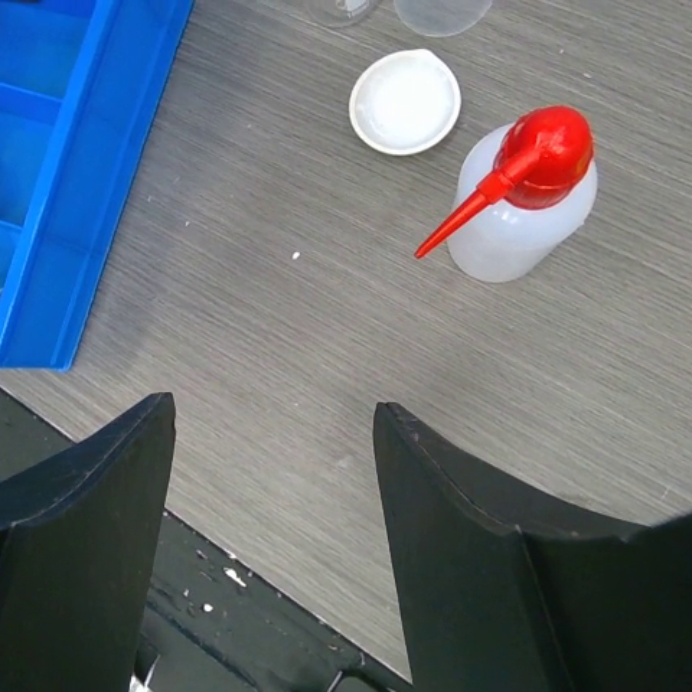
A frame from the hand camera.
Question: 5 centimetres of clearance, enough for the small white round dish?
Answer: no

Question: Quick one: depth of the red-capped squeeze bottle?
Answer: 21.1 centimetres

